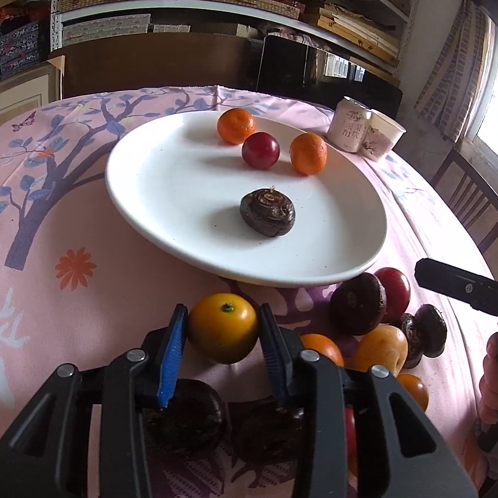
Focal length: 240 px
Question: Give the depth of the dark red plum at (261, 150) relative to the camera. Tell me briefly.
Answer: Roughly 21.3 centimetres.

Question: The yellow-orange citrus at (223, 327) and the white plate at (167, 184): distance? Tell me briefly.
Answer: I'd say 14.3 centimetres.

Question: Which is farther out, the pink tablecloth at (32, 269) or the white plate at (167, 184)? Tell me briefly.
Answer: the white plate

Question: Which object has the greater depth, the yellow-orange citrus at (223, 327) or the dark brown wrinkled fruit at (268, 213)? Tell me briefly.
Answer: I think the dark brown wrinkled fruit.

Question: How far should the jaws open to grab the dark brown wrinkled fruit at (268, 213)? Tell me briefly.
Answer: Around 4.2 centimetres, I'd say.

